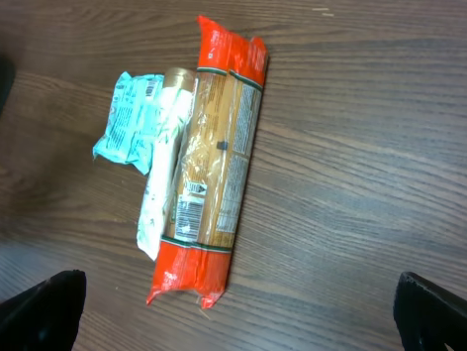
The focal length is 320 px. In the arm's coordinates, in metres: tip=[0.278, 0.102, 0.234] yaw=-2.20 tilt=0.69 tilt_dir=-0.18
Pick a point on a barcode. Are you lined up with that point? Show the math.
Barcode: at (191, 203)
Spot straight below the gripper: (319, 248)
Gap right in the picture ~ -0.119 m
Gap up in the picture ~ 0.042 m
Picture right, in the arm's axes = (cos(yaw), sin(yaw)) = (cos(-2.20), sin(-2.20)) = (-0.589, -0.808)
Picture up, in the arm's axes = (-sin(yaw), cos(yaw)) = (0.808, -0.589)
Move = gap right * picture right + gap up * picture up = -0.119 * (-0.589, -0.808) + 0.042 * (0.808, -0.589) = (0.104, 0.071) m
New position = tip + move = (0.278, 0.102) + (0.104, 0.071) = (0.382, 0.173) m
Distance to move = sqrt(0.104**2 + 0.071**2) = 0.126 m
Lined up (within 0.02 m)? 0.126 >= 0.02, so no
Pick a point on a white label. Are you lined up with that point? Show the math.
White label: at (236, 175)
Spot straight below the gripper: (319, 248)
Gap right in the picture ~ -0.081 m
Gap up in the picture ~ 0.074 m
Picture right, in the arm's axes = (cos(yaw), sin(yaw)) = (cos(-2.20), sin(-2.20)) = (-0.589, -0.808)
Picture up, in the arm's axes = (-sin(yaw), cos(yaw)) = (0.808, -0.589)
Move = gap right * picture right + gap up * picture up = -0.081 * (-0.589, -0.808) + 0.074 * (0.808, -0.589) = (0.108, 0.022) m
New position = tip + move = (0.278, 0.102) + (0.108, 0.022) = (0.386, 0.124) m
Distance to move = sqrt(0.108**2 + 0.022**2) = 0.110 m
Lined up (within 0.02 m)? 0.110 >= 0.02, so no
